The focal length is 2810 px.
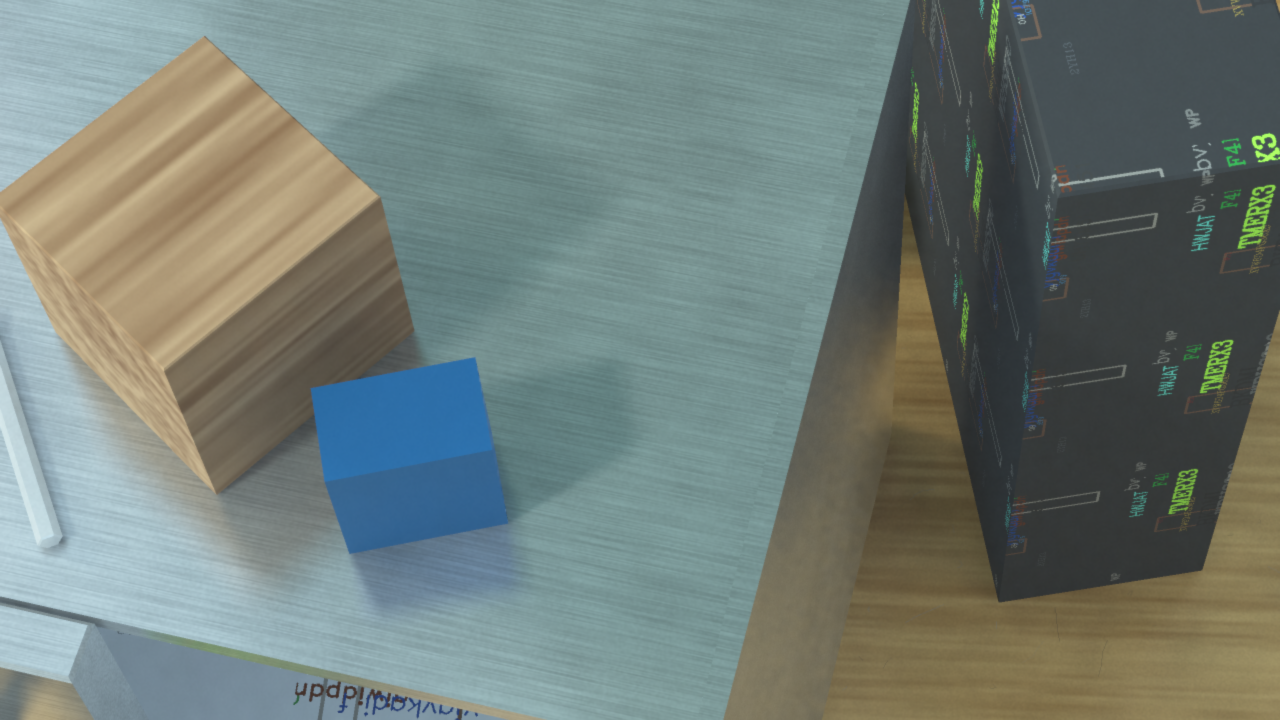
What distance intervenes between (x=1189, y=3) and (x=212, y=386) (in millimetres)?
252

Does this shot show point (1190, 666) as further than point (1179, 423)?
Yes

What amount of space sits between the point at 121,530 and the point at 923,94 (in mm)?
324

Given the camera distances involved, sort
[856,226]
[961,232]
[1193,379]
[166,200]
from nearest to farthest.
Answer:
1. [166,200]
2. [856,226]
3. [1193,379]
4. [961,232]

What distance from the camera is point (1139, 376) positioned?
2.387 feet

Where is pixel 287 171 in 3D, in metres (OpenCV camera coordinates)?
(-0.073, -0.039, 0.580)

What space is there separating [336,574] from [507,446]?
0.05 m

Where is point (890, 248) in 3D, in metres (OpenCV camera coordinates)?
(0.066, -0.029, 0.742)

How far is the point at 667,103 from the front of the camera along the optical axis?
0.65 m

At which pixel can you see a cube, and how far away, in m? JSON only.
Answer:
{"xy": [209, 261], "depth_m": 0.570}

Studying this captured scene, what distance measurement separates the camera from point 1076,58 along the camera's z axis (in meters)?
0.66

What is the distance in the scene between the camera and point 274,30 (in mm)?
667

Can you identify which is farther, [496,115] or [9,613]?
[496,115]

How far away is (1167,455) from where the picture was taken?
0.77 m

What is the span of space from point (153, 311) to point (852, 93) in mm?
178

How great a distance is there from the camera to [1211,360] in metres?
0.73

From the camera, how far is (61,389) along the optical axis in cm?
62.4

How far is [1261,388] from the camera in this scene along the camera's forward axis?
87.6cm
